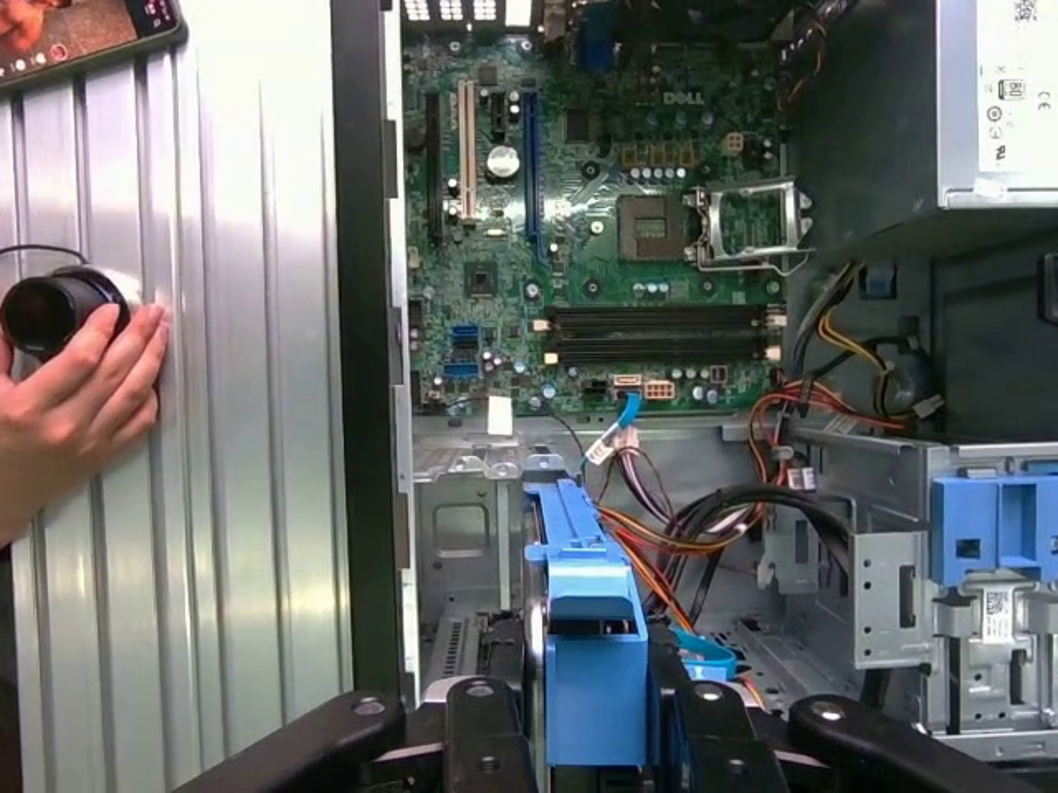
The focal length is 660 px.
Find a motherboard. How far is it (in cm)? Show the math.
Location: (604, 215)
Edges: (601, 70), (609, 407)
Size in the image = sqrt((609 - 601)^2 + (407 - 70)^2) = 337 px
True size: about 21.6 cm
Distance = focal length * true size / size in the image = 660 * 21.6 / 337 = 42.3 cm
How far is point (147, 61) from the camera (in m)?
0.423
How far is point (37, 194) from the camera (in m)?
0.421
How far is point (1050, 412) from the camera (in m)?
0.337
